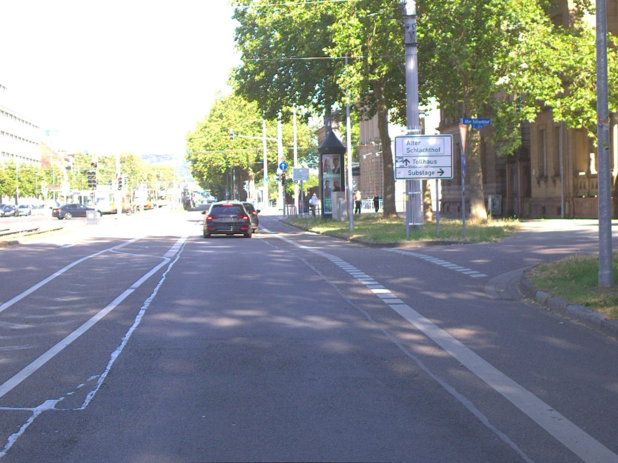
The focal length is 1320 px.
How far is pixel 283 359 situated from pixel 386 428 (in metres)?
3.52

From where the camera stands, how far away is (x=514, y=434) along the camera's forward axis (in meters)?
8.87

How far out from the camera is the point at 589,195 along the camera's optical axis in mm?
53539

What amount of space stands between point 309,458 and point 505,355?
17.9ft

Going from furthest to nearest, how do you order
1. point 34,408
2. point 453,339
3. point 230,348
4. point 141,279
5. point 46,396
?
point 141,279 > point 453,339 > point 230,348 > point 46,396 > point 34,408

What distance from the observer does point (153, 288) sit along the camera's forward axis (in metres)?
20.6

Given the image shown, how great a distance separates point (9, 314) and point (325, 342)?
4833 millimetres

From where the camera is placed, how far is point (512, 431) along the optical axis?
896cm

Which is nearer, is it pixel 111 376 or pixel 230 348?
pixel 111 376

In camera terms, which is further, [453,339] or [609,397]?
[453,339]

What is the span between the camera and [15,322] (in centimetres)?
1548

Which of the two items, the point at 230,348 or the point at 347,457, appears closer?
the point at 347,457

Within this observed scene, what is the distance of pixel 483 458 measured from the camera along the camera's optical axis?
8.02 meters

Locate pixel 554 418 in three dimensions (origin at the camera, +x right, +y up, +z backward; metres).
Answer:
(1.77, -1.33, -9.54)

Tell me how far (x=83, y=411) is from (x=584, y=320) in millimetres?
7858

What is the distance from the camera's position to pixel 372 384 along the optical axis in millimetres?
10944

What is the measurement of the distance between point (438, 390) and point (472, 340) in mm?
3406

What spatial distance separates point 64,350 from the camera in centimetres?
1286

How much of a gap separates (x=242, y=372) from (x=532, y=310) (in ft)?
21.1

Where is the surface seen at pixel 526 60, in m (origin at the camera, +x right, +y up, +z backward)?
(7.06, 5.52, -43.17)

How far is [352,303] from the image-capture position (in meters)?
18.0

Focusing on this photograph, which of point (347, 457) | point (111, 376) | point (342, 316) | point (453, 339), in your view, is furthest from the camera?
point (342, 316)

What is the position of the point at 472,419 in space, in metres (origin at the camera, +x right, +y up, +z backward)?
(1.17, -1.33, -9.45)
